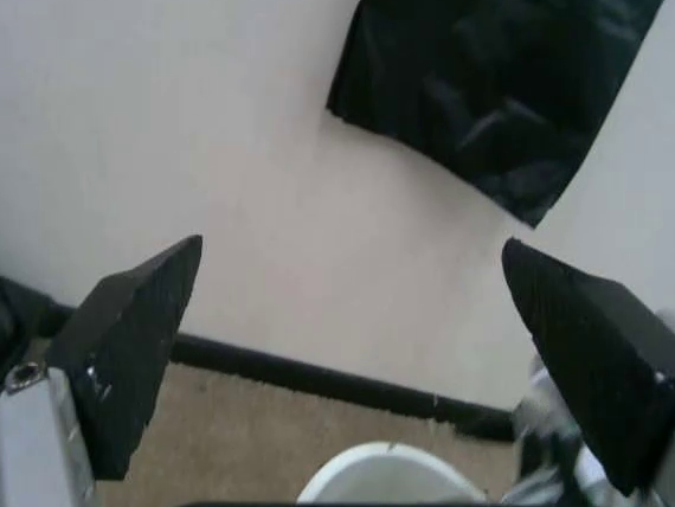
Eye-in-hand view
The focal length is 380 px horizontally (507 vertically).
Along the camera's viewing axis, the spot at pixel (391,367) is 72.7 cm out.
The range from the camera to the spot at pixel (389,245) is 59.9 cm.
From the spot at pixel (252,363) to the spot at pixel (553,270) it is 62.4 cm.
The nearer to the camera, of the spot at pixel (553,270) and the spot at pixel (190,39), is the spot at pixel (553,270).
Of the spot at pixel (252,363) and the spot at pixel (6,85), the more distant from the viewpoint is the spot at pixel (252,363).
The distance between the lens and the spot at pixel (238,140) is 49.3 cm.
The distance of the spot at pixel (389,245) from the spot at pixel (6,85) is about 51.3 cm.
